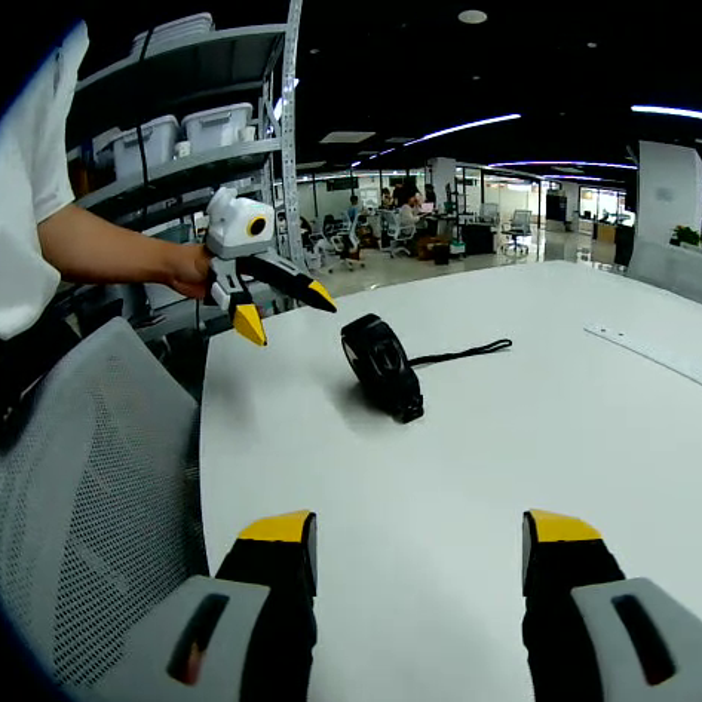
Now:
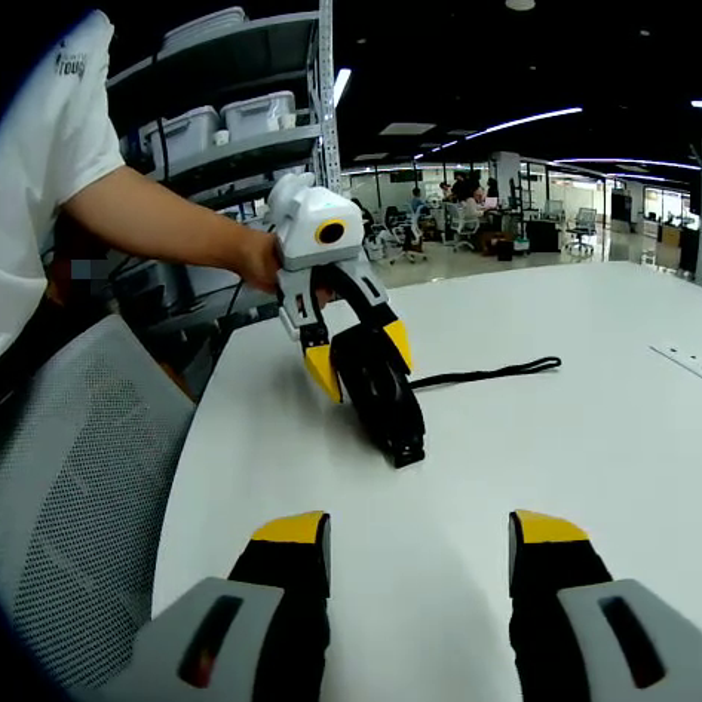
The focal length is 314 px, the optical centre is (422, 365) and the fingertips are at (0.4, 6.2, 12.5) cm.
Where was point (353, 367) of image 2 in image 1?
[364, 354]
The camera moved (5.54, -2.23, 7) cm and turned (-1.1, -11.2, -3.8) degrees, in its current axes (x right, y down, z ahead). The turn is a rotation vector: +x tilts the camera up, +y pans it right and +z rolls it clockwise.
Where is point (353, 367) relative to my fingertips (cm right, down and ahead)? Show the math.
In image 1: (364, 354)
Lens distortion: small
With the camera's turn undone = (364, 354) rotated by (1.1, 11.2, 3.8) degrees = (427, 346)
Parallax in x = 427 - 353 = 74 px
Pixels from centre = 427 - 422 = 5 px
Depth = (focal length * move right - pixels from centre * move ahead) / parallax = (314 * 5.54 - 5 * 7) / 74 = (1739.56 - 35) / 74 = 1704.56 / 74 = 23.0 cm
Right of the camera = (x - centre x) * depth / focal length = (353 - 422) * 23.0 / 314 = -5.1 cm
Down from the camera = (y - centre y) * depth / focal length = (367 - 365) * 23.0 / 314 = 0.1 cm
From the fingertips = (right, down, depth) - fingertips = (-5.1, 0.1, 23.0) - (0.4, 6.2, 12.5) = (-5.5, -6.1, 10.5) cm
Between the fingers? no
